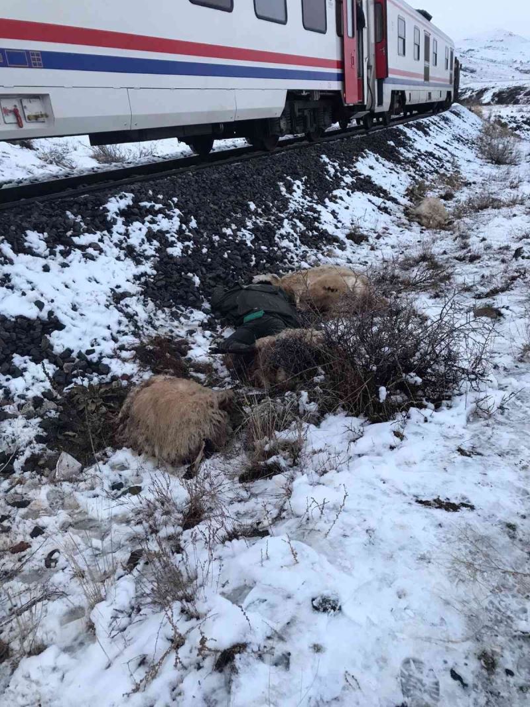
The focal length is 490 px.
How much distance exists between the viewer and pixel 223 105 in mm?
6841

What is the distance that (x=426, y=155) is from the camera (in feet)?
48.4

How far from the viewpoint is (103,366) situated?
4.12 m

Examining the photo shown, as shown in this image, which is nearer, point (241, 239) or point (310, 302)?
point (310, 302)

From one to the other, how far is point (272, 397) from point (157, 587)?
6.23ft

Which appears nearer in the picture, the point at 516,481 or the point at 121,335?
the point at 516,481

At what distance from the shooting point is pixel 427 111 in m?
23.0

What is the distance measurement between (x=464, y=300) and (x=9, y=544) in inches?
190

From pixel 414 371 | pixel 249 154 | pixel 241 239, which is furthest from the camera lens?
pixel 249 154

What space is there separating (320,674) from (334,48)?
10687 mm

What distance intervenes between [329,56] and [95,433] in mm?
8994

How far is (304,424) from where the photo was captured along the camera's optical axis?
345 centimetres

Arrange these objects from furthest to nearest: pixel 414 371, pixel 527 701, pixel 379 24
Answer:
pixel 379 24
pixel 414 371
pixel 527 701

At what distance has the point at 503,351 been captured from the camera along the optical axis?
404cm

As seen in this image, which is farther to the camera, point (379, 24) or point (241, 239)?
point (379, 24)

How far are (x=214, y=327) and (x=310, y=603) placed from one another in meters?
3.36

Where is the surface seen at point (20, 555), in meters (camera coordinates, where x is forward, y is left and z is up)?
(2.69, 1.35, -1.12)

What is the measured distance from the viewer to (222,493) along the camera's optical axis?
300 cm

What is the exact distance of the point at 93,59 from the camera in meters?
5.08

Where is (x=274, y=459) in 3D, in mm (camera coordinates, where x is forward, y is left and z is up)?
(3194, -66, -701)

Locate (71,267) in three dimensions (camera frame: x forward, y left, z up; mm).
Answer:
(4701, 1871, 832)

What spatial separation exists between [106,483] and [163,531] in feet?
2.23

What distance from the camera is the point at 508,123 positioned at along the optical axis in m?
28.1
